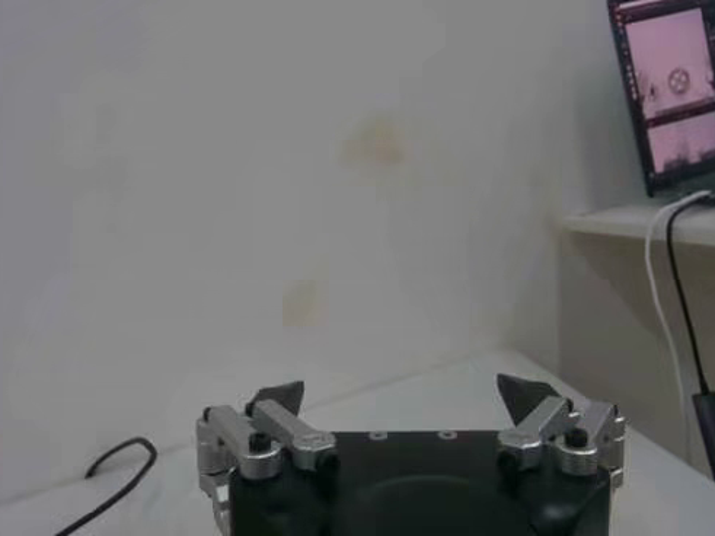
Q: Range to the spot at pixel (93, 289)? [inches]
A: 23.8in
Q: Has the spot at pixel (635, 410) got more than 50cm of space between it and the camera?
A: Yes
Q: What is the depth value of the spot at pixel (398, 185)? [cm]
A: 63.8cm
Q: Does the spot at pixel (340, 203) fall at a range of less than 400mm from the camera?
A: No
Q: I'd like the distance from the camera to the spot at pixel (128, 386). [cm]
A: 62.5cm
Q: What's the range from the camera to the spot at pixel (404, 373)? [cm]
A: 66.7cm
